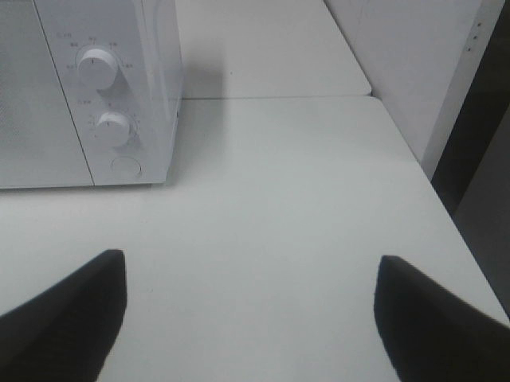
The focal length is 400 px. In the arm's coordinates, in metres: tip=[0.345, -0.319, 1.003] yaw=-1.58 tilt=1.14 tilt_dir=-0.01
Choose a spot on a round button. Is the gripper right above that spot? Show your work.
Round button: pixel (126, 166)
Going straight down, the gripper lands: below the image
Gap right in the image ≈ -0.152 m
Gap up in the image ≈ 0.303 m
Image right, in the arm's axes = (cos(yaw), sin(yaw)) = (cos(-1.58), sin(-1.58)) = (-0.009, -1.000)
Image up, in the arm's axes = (-sin(yaw), cos(yaw)) = (1.000, -0.009)
Move = gap right × image right + gap up × image up = -0.152 × (-0.009, -1.000) + 0.303 × (1.000, -0.009) = (0.304, 0.149) m
Goal = tip + move = (0.345, -0.319) + (0.304, 0.149) = (0.649, -0.170) m
Distance to move = √(0.304² + 0.149²) = 0.339 m
Lined up (within 0.02 m)? 0.339 ≥ 0.02, so no
